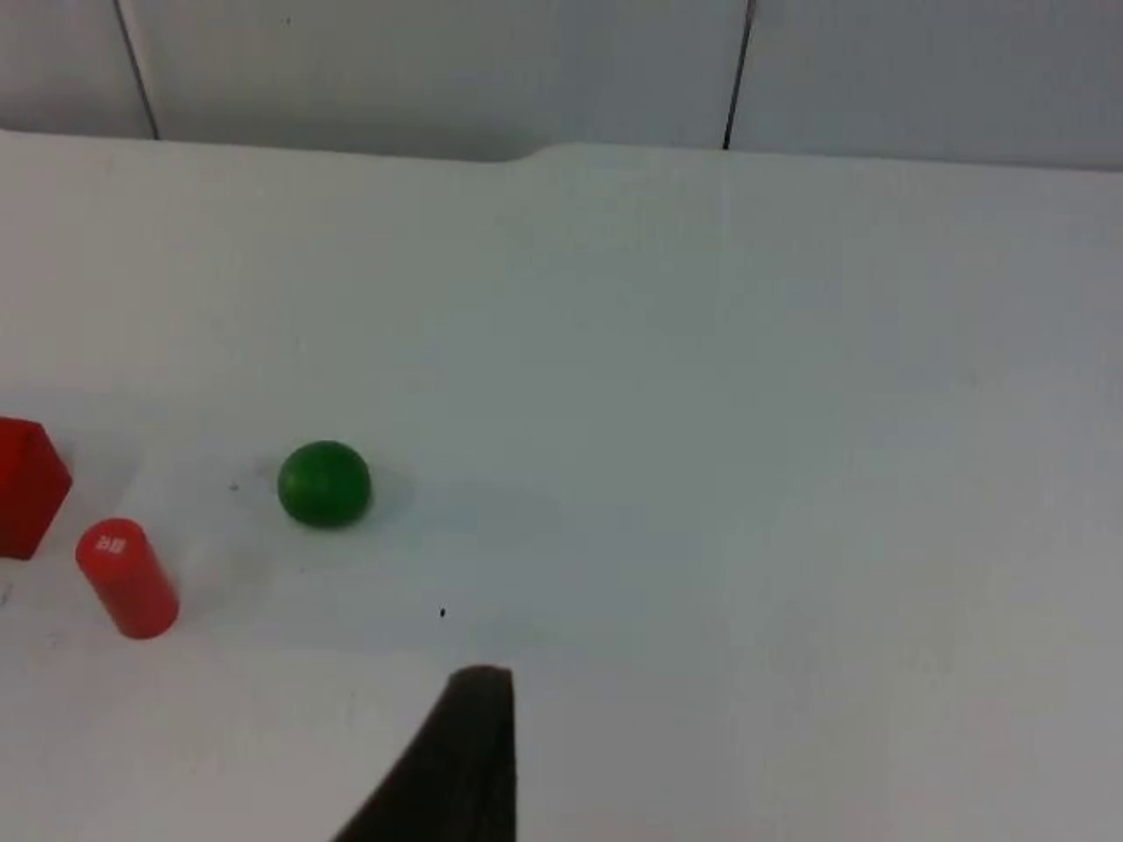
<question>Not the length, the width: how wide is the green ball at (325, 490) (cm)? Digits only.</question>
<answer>4.3</answer>
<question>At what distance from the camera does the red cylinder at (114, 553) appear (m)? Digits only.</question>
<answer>0.450</answer>
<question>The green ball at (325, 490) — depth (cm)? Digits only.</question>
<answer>50.7</answer>
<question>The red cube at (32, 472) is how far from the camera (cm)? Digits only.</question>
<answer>50.4</answer>
